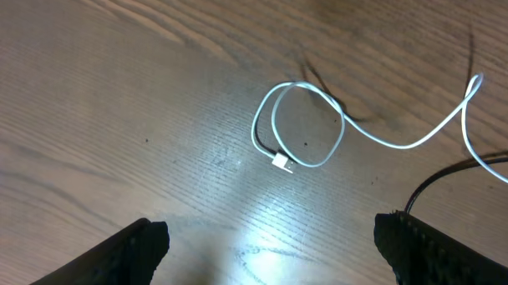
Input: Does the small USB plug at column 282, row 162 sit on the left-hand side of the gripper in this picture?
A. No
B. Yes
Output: A
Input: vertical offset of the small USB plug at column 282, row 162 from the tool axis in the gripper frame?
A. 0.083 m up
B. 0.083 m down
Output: B
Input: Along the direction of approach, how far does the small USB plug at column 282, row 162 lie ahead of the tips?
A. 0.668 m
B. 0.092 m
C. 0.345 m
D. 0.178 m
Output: D
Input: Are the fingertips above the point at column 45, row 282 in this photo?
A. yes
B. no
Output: A
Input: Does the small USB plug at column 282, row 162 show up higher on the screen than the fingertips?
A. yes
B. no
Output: A
